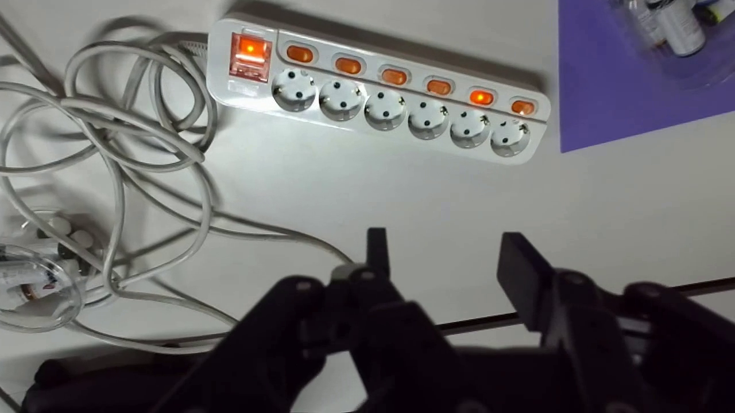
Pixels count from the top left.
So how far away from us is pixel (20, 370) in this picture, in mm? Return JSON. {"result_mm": 590}
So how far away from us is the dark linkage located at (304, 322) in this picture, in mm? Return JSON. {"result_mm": 107}
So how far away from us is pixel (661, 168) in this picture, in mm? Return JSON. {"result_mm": 490}
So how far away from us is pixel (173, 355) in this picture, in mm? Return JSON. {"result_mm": 594}
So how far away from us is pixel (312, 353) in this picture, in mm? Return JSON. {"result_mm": 117}
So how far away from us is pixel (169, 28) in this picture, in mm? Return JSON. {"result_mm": 375}
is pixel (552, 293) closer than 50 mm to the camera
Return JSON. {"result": false}
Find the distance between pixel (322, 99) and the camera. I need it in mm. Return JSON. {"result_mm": 396}
